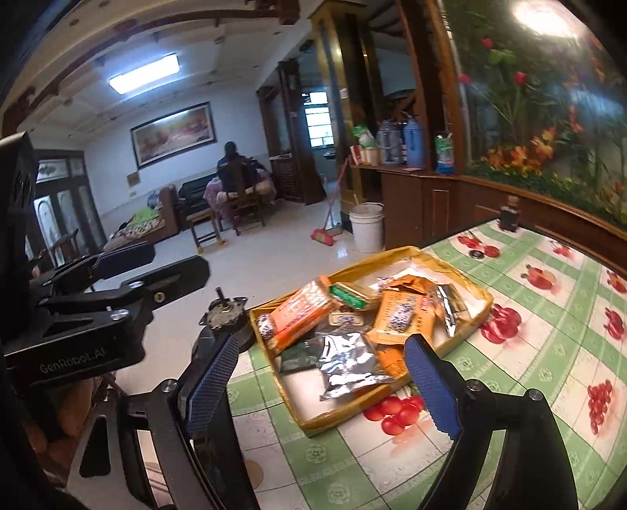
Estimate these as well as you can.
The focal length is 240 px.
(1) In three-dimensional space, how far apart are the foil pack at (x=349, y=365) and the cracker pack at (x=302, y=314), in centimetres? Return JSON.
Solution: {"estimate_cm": 9.8}
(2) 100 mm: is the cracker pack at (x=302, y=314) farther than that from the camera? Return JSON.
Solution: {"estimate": true}
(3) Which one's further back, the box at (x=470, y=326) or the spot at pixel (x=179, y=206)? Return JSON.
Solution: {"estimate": "spot at pixel (x=179, y=206)"}
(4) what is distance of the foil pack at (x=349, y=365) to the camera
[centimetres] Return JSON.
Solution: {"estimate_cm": 21.4}
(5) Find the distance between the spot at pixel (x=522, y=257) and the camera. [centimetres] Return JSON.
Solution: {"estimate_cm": 38.2}
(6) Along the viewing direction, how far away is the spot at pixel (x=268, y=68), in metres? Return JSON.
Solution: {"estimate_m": 3.103}
